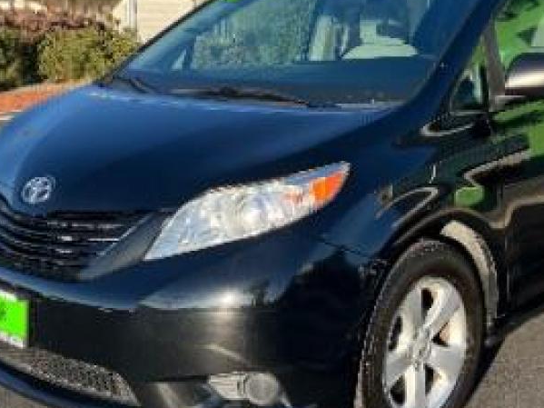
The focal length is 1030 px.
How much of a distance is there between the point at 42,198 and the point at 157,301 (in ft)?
1.90

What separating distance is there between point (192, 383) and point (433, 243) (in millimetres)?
936

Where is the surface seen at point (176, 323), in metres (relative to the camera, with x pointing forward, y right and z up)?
(3.05, -0.28, -0.35)

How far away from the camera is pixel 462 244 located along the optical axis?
360cm

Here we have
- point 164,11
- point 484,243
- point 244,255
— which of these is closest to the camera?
point 244,255

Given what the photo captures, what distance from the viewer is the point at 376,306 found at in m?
3.23

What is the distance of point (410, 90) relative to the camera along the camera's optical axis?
3647 millimetres

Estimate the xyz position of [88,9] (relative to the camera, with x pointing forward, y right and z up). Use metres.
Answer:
(28.76, -5.14, 5.46)

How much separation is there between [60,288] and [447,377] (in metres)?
1.37

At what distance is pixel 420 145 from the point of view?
3.44 meters

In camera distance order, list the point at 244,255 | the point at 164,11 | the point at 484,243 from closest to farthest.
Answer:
the point at 244,255 < the point at 484,243 < the point at 164,11

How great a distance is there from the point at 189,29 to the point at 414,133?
1703 millimetres

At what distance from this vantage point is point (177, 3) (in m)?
27.5

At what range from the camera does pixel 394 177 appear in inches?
130

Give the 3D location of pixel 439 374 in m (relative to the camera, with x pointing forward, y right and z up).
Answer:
(3.60, 0.58, -0.59)

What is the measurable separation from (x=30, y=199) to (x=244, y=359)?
2.96ft

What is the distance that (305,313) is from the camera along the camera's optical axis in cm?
308

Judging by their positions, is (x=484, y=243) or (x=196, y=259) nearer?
(x=196, y=259)

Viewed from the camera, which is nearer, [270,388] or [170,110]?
[270,388]

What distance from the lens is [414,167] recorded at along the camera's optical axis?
133 inches

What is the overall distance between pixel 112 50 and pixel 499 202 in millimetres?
15463

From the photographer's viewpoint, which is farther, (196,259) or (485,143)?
(485,143)

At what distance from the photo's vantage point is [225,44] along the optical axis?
4524mm
